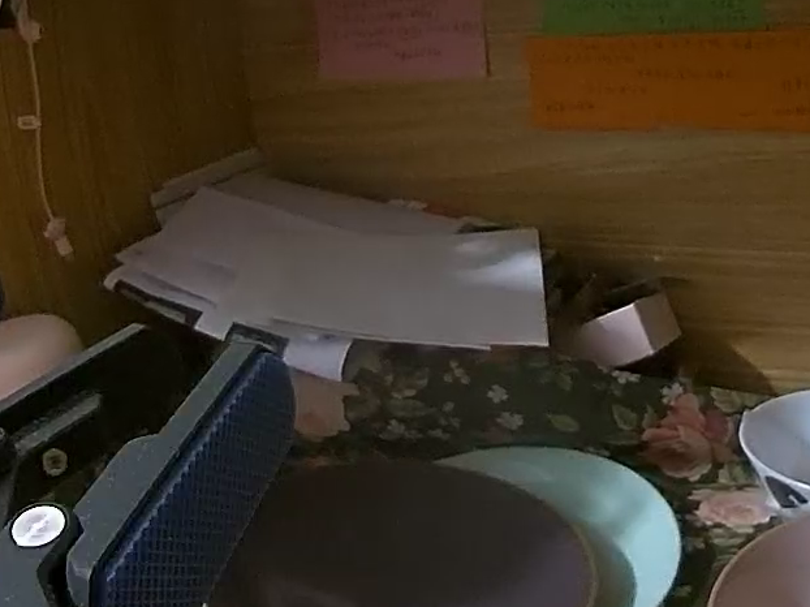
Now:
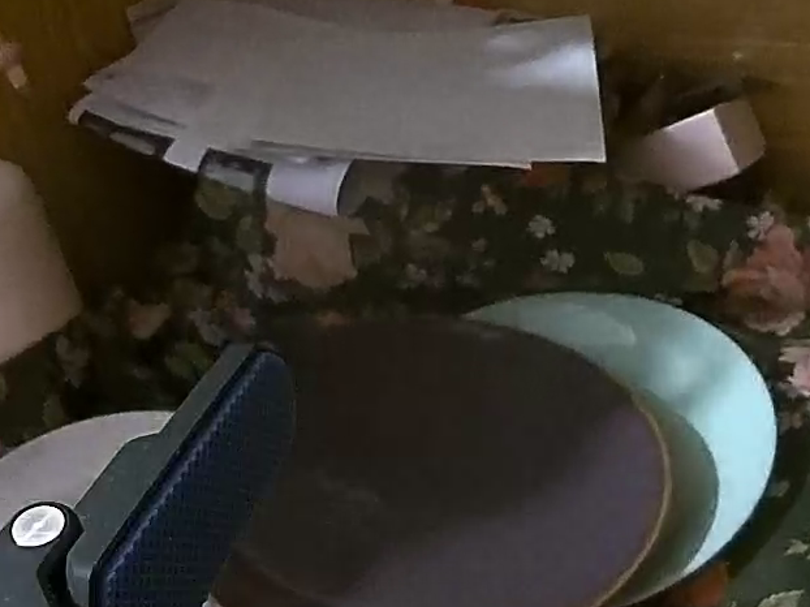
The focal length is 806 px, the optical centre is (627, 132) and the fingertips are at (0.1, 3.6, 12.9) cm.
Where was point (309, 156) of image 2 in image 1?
[317, 334]
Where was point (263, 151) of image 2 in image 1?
[280, 328]
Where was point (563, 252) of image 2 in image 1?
[514, 413]
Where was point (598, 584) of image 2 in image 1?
out of view
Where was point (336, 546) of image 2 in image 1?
out of view
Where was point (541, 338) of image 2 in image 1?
[495, 478]
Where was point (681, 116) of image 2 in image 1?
[610, 308]
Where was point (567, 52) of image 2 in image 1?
[518, 258]
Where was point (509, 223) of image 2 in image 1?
[472, 391]
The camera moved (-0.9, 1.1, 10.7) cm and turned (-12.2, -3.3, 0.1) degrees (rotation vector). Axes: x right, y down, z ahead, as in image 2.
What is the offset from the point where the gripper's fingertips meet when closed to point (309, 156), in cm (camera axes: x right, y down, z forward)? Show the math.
Match in image 1: (317, 334)
Lens distortion: too large to triangulate
Estimated depth ~ 32.4 cm
Right of the camera ~ -13.5 cm
Down from the camera ~ 1.0 cm
Offset = (right, down, depth) - fingertips = (-13.5, 1.0, 32.4) - (0.1, 3.6, 12.9) = (-13.6, -2.6, 19.5) cm
Between the fingers? no
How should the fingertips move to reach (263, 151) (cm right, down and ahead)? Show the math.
Match in image 1: (280, 328)
Lens distortion: too large to triangulate
Estimated depth ~ 33.1 cm
Right of the camera ~ -16.1 cm
Down from the camera ~ 0.9 cm
Offset = (right, down, depth) - fingertips = (-16.1, 0.9, 33.1) - (0.1, 3.6, 12.9) = (-16.2, -2.7, 20.2) cm
Between the fingers? no
